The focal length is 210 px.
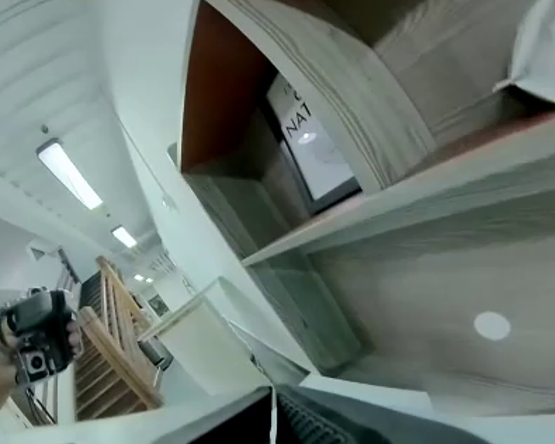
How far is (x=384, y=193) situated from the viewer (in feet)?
0.399

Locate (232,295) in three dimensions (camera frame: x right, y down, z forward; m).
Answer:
(-0.307, 0.491, 1.349)

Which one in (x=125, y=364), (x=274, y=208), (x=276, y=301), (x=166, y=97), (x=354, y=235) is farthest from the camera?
(x=125, y=364)

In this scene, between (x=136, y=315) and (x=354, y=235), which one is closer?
(x=354, y=235)

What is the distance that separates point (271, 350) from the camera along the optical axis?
1.394 metres

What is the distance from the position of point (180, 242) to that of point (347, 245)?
198.8 cm

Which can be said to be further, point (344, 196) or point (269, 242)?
point (269, 242)

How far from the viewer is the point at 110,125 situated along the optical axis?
5.728 feet

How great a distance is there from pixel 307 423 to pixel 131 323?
365.3cm

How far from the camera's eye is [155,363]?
88.99 inches

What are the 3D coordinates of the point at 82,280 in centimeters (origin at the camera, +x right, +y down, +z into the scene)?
(-454.4, 107.7, 372.5)

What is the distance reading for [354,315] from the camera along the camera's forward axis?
1.351ft

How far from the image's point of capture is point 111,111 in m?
1.444

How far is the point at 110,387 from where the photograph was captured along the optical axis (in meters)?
1.541

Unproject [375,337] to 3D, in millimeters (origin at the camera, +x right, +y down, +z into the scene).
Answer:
(216, 238, 384)

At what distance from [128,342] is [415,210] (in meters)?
2.968

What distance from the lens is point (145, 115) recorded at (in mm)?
851

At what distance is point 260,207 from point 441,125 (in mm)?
332

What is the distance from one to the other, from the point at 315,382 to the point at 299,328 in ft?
0.391

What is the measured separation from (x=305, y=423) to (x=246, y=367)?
102.9 cm

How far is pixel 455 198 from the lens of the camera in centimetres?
18.3

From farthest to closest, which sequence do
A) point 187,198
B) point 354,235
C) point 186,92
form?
point 187,198, point 354,235, point 186,92

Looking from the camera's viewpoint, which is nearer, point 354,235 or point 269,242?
point 354,235
